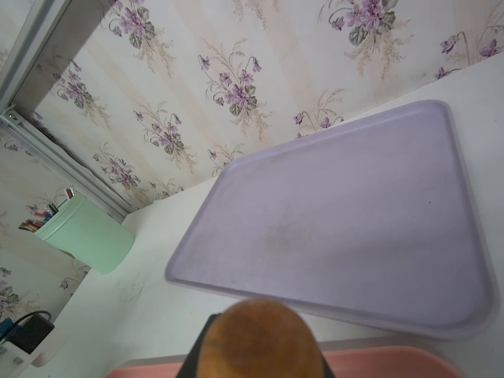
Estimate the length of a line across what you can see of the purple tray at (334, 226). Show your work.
True size ≈ 31.2 cm
Edge pixels: (195, 286), (473, 211)
Size in pixels = sqrt((473 - 195)^2 + (286 - 211)^2) = 288 px
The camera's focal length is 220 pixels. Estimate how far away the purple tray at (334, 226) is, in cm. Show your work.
Distance from the camera = focal length * true size / size in pixels = 220 * 31.2 / 288 = 23.8 cm
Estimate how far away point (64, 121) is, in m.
0.58
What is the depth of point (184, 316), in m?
0.29
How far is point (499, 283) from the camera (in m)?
0.15
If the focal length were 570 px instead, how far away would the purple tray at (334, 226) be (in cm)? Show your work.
Distance from the camera = focal length * true size / size in pixels = 570 * 31.2 / 288 = 61.8 cm
